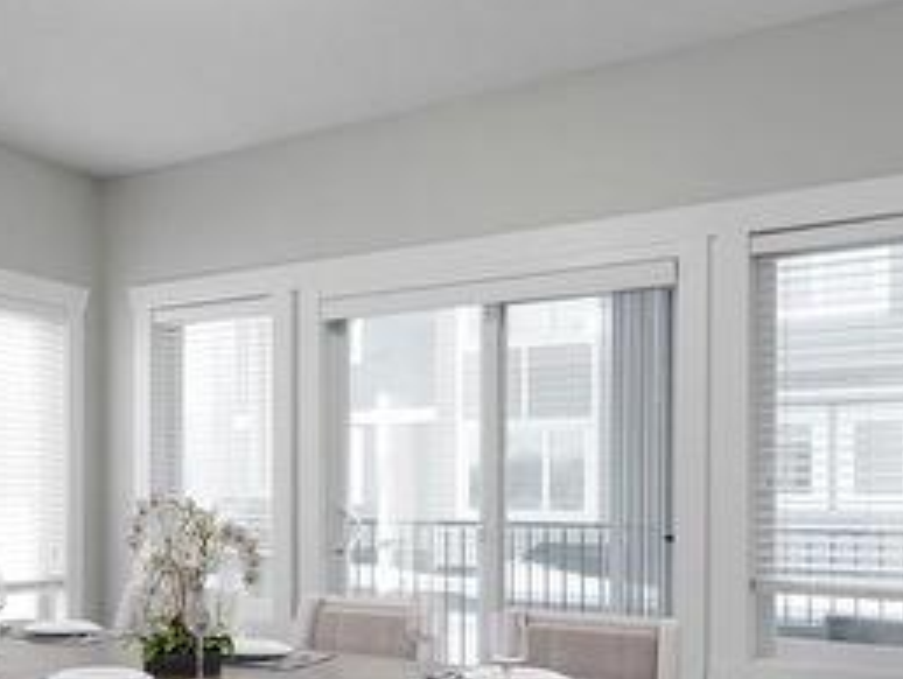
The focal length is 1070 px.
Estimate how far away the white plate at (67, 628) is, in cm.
308.2
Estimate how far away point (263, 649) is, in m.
2.73
